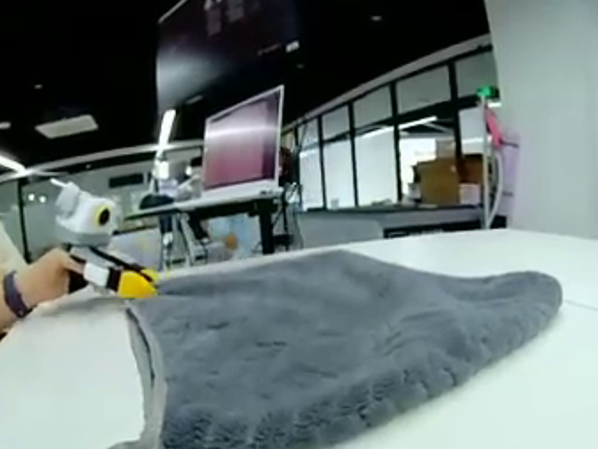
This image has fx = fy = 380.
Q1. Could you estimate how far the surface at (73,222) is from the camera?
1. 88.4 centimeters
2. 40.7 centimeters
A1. 2.

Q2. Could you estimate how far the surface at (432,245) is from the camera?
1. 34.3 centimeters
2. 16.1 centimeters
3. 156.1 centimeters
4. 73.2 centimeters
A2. 4.

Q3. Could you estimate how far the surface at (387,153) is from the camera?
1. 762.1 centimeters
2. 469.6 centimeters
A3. 2.

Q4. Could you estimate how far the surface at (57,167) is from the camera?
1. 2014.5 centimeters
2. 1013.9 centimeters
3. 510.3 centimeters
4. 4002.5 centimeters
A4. 3.

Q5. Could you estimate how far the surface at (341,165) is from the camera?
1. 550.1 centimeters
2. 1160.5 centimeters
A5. 1.

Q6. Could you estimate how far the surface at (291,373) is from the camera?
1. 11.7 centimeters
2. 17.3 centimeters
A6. 2.

